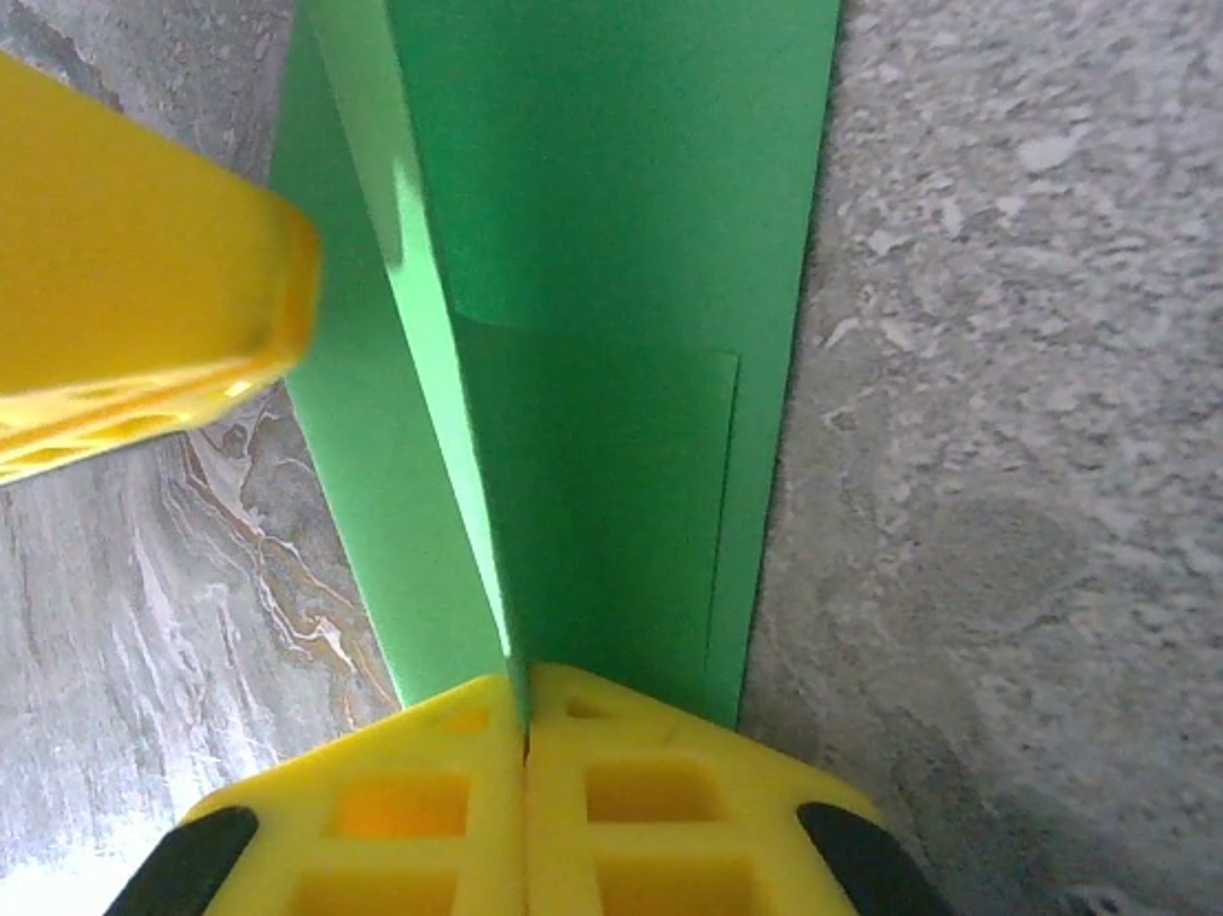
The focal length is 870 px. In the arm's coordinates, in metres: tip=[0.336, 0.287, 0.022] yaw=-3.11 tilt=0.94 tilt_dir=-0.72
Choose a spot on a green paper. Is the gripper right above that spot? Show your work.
Green paper: pixel (628, 188)
Where the gripper would land: (573, 702)
Gap right in the image ≈ 0.015 m
Gap up in the image ≈ 0.056 m
Image right, in the arm's axes = (cos(yaw), sin(yaw)) = (cos(-3.11), sin(-3.11)) = (-1.000, -0.032)
Image up, in the arm's axes = (-sin(yaw), cos(yaw)) = (0.032, -1.000)
Move = gap right · image right + gap up · image up = 0.015 · (-1.000, -0.032) + 0.056 · (0.032, -1.000) = (-0.013, -0.056) m
Target = tip + move = (0.336, 0.287) + (-0.013, -0.056) = (0.323, 0.231) m
Length of the move = √((-0.013)² + (-0.056)²) = 0.057 m
Lined up (within 0.02 m)? 0.057 ≥ 0.02, so no
